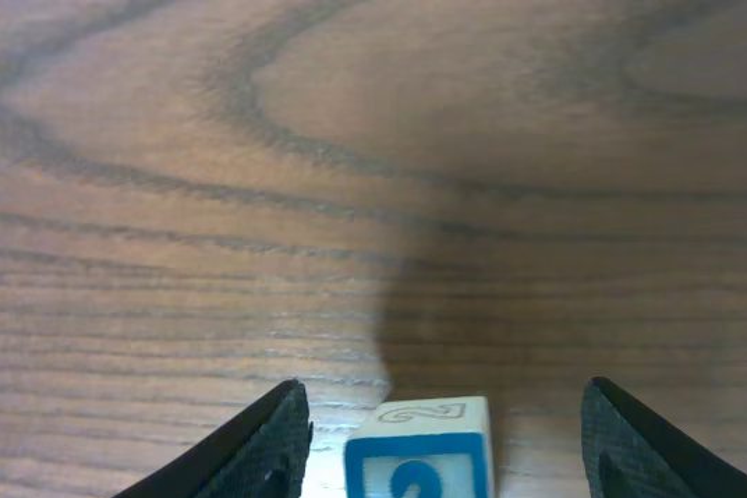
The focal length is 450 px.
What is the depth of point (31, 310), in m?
0.138
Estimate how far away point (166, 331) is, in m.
0.132
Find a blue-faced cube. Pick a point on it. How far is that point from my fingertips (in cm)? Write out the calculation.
Where the fingertips would meet: at (438, 415), depth ≈ 9.5 cm
Blue-faced cube: at (417, 452), depth ≈ 8.9 cm
Forward = object depth - fingertip depth = 8.9 - 9.5 = -0.6 cm
Right of the fingertips ≈ -0.4 cm
Down from the fingertips ≈ 0.5 cm
Distance = √(forward² + right² + down²) = √((-0.6)² + (-0.4)² + 0.5²) = 0.9 cm
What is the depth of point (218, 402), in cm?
12.9
